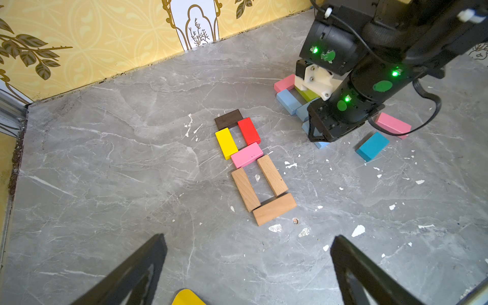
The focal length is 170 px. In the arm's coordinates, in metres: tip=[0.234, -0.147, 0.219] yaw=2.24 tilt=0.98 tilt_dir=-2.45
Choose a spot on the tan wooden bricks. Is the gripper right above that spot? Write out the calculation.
Tan wooden bricks: pixel (272, 174)
Spot straight below the gripper: (249, 247)
Offset right in the image ≈ 0.044 m
Offset up in the image ≈ 0.112 m
Image right, in the arm's axes = (cos(yaw), sin(yaw)) = (cos(2.24), sin(2.24)) = (-0.620, 0.784)
Image up, in the arm's axes = (-sin(yaw), cos(yaw)) = (-0.784, -0.620)
Move = offset right · image right + offset up · image up = 0.044 · (-0.620, 0.784) + 0.112 · (-0.784, -0.620) = (-0.115, -0.035) m
Target = tip + move = (0.234, -0.147) + (-0.115, -0.035) = (0.119, -0.182) m
Distance to move = √((-0.115)² + (-0.035)²) = 0.120 m
Lined up (within 0.02 m)? 0.120 ≥ 0.02, so no
